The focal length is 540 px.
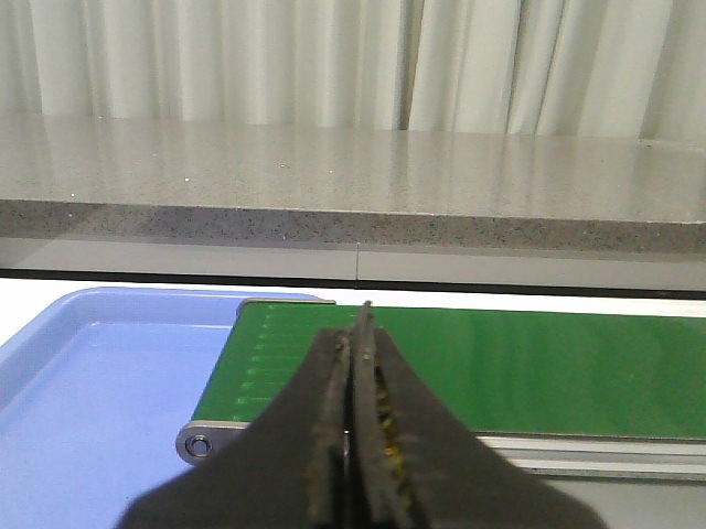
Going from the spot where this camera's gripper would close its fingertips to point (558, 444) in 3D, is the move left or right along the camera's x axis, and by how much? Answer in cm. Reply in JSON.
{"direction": "right", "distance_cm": 11.6}

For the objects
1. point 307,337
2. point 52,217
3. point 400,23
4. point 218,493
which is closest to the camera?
point 218,493

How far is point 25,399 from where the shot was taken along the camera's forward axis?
41.4 cm

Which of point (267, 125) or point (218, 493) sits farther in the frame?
point (267, 125)

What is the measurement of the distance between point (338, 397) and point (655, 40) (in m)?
1.146

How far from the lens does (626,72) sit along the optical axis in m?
1.026

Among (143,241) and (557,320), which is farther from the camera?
(143,241)

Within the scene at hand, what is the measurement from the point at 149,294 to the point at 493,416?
34.6 centimetres

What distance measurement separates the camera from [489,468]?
6.3 centimetres

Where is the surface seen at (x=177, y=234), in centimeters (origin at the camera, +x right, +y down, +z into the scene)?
(-19.5, -0.9, 60.1)

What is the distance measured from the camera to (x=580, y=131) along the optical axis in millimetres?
1064

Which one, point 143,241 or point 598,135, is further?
point 598,135

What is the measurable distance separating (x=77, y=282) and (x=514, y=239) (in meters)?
0.489

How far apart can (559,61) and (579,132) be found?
0.471 ft

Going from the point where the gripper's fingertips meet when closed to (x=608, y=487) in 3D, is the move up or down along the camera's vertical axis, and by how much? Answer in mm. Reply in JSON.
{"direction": "down", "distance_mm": 114}

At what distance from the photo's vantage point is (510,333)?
1.360 ft

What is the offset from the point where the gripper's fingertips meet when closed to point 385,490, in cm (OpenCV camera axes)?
(0.4, -0.6, -5.7)

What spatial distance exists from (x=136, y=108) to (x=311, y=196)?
0.563 m

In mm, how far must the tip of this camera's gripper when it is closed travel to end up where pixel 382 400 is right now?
35

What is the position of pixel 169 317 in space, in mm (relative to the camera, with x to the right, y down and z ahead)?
(-177, 73, 525)

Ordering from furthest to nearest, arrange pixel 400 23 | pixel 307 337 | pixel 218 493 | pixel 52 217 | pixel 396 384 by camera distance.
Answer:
1. pixel 400 23
2. pixel 52 217
3. pixel 307 337
4. pixel 396 384
5. pixel 218 493

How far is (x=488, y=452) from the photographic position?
68 millimetres

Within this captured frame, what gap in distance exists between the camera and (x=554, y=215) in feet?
1.990

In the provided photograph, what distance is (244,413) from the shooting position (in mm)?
315

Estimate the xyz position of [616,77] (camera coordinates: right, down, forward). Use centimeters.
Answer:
(49.3, -31.0, 103.2)

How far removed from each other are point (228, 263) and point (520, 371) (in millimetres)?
365

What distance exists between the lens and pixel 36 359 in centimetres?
44.3
